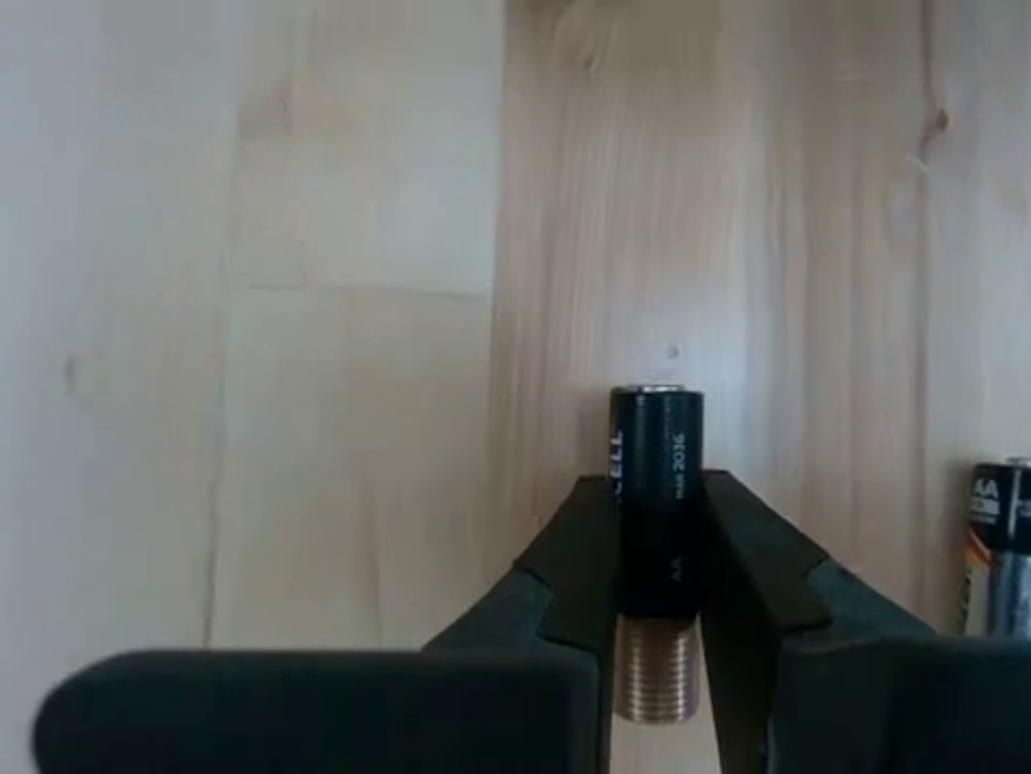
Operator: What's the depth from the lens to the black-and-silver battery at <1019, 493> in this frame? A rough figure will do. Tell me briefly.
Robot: The depth of the black-and-silver battery at <1019, 493> is 11 centimetres.
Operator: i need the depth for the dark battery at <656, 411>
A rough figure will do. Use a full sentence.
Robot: The dark battery at <656, 411> lies at roughly 9 centimetres from the camera.
